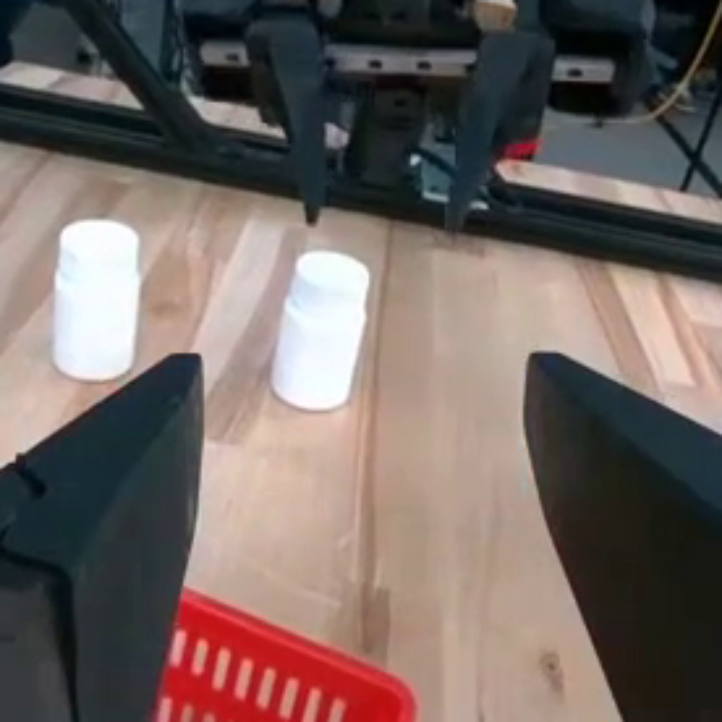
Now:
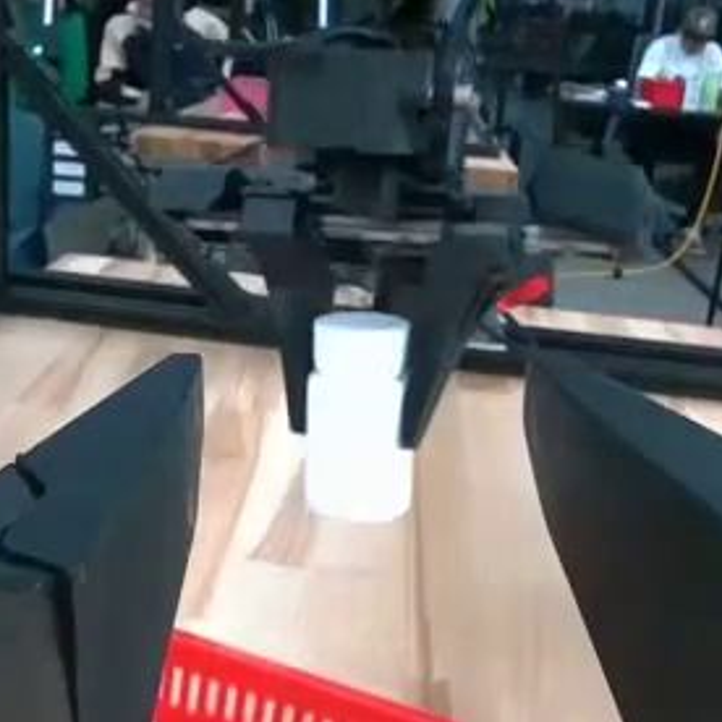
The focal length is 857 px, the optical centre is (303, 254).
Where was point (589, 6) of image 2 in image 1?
out of view
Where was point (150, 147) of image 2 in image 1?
out of view
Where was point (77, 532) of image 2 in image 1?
on the gripper
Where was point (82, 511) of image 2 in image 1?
on the gripper
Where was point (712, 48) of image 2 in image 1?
out of view
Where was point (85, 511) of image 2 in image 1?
on the gripper
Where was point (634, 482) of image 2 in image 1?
on the gripper
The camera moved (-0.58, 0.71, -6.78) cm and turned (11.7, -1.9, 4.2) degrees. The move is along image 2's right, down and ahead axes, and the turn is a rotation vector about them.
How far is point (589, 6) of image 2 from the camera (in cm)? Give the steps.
Match in image 1: out of view, so can't triangulate
Estimated depth ≈ 414.1 cm
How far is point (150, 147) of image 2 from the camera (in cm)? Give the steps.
Match in image 1: out of view, so can't triangulate
Estimated depth ≈ 201.9 cm
